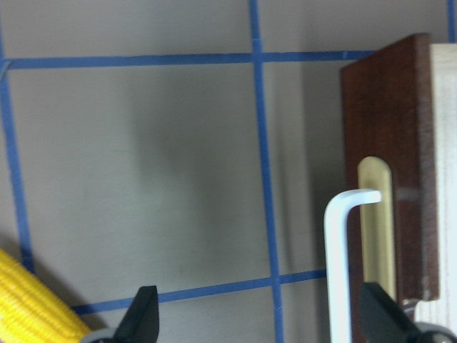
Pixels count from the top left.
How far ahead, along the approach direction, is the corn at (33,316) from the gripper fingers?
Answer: Estimated 11.7 cm.
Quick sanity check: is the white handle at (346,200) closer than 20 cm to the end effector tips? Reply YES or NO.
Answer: YES.
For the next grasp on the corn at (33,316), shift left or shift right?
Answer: It's left for the corn at (33,316).
